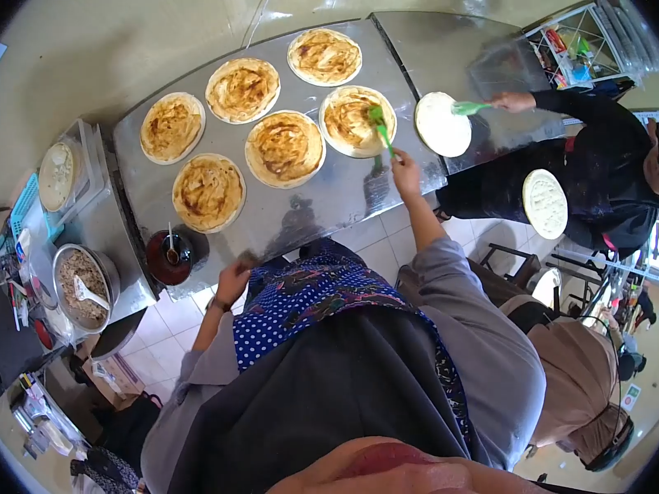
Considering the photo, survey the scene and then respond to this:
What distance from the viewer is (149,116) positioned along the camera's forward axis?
50.6 centimetres

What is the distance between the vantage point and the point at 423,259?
0.445m

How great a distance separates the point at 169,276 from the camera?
1.897 feet

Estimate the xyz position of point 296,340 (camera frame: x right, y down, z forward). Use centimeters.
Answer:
(-2.9, 8.2, 21.0)

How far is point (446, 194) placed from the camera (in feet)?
4.751

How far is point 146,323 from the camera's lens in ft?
4.397

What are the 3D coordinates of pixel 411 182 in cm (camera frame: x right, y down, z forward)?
(17.3, -13.6, 50.4)

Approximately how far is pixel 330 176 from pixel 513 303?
138.2 centimetres

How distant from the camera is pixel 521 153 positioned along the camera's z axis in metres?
0.701

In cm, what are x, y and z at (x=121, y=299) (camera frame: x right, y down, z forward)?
(-60.2, 15.4, 53.5)

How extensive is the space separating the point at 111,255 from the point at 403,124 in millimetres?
916

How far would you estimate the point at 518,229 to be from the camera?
159.7 centimetres

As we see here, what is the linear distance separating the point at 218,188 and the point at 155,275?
0.299 meters

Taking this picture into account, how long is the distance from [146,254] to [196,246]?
152 millimetres

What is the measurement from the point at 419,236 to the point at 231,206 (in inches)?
17.51

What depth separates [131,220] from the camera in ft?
1.859

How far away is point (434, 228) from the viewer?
0.478m

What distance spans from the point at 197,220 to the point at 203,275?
172 millimetres
